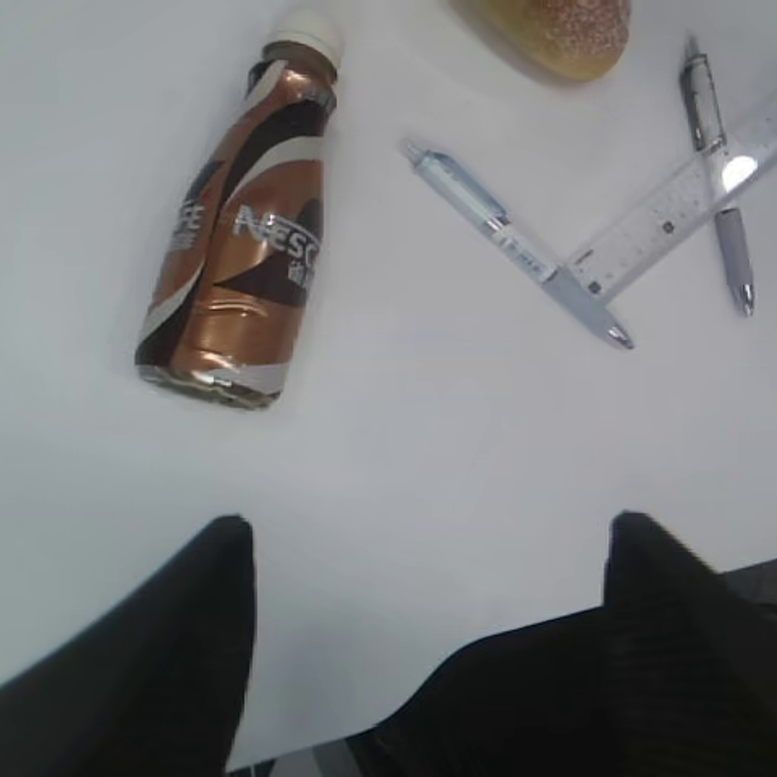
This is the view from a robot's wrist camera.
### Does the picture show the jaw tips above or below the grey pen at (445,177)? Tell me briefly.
The jaw tips appear below the grey pen at (445,177) in the picture.

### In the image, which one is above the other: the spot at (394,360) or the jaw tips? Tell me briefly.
In the image, the spot at (394,360) is above the jaw tips.

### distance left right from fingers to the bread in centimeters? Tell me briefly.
About 6.6 cm to the right.

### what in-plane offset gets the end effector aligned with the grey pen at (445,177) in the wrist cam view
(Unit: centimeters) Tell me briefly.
1.0 cm to the right and 2.0 cm up, roughly.

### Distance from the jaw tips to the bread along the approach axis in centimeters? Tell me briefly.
28.9 cm ahead.

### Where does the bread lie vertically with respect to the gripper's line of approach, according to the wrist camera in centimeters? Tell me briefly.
Move 8.0 cm up.

